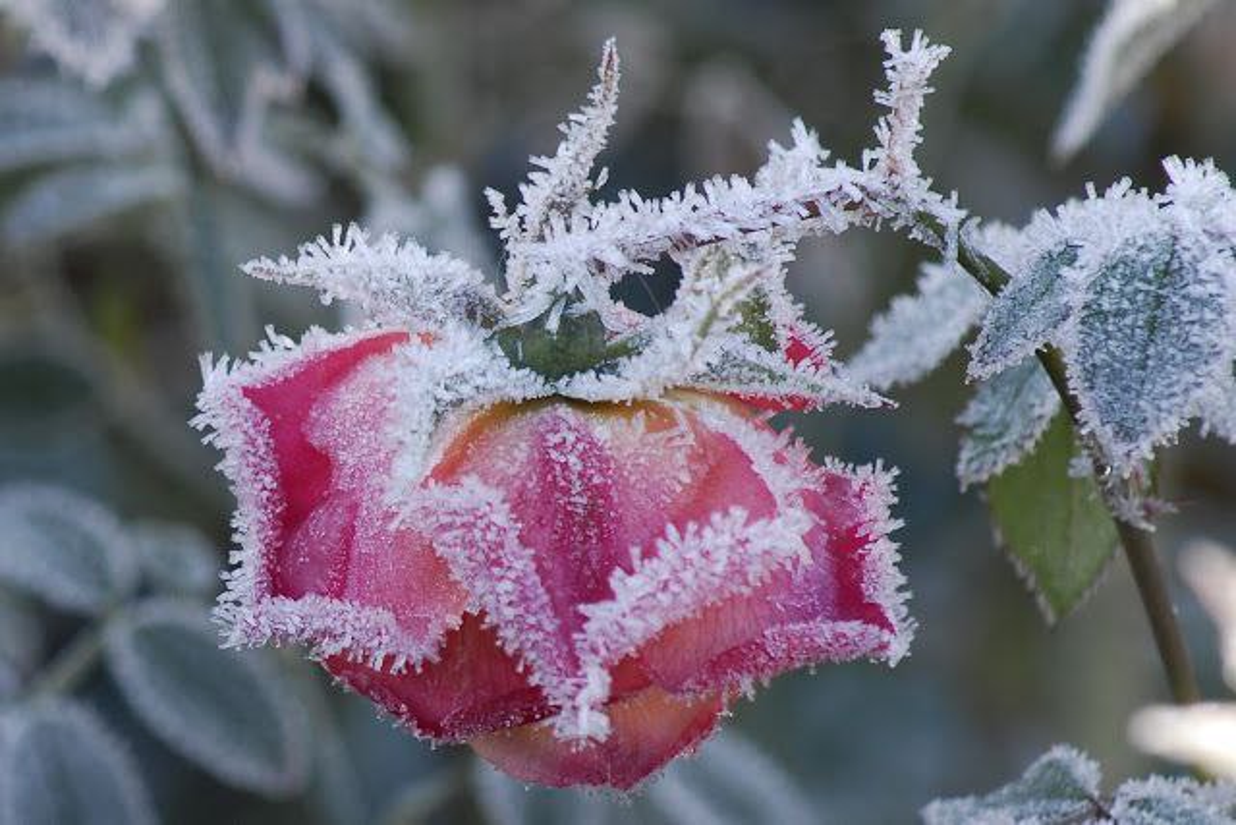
Estimate the distance that separates the green leaf located at (1150, 341) and the red petal located at (323, 503).
Around 7.4 cm.

